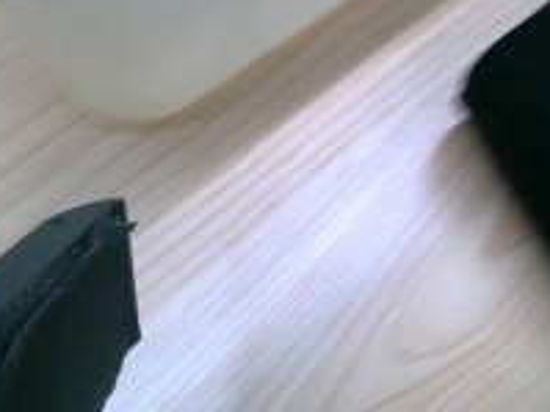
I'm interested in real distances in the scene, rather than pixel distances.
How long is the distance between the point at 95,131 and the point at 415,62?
0.109m

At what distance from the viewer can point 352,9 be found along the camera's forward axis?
211mm

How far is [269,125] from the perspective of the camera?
196mm

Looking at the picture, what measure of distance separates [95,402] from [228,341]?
0.090m

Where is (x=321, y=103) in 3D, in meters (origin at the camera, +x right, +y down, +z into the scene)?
(0.016, -0.034, 0.198)

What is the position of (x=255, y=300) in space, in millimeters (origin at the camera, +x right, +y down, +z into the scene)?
(-5, 27, 176)

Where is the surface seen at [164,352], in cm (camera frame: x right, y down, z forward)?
(-3.0, 4.1, 17.3)

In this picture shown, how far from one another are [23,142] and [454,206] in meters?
0.138

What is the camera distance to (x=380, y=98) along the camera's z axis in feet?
0.648

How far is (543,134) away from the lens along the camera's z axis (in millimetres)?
175

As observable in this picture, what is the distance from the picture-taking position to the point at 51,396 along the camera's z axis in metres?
0.073

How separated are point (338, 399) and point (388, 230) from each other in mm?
51

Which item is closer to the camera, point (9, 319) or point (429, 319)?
point (9, 319)

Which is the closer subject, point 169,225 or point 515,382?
point 515,382

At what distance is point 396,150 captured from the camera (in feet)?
0.625

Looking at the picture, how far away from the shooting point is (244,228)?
184mm

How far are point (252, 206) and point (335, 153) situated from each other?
0.103ft

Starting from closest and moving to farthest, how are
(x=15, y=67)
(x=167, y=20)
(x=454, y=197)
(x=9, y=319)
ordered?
(x=9, y=319) → (x=167, y=20) → (x=454, y=197) → (x=15, y=67)

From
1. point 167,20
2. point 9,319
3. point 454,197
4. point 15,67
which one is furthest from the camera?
point 15,67

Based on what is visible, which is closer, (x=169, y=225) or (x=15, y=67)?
(x=169, y=225)

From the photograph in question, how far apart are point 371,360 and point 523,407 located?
43 mm

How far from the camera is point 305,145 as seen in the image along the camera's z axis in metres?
0.193

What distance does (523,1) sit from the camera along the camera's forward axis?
0.209 meters
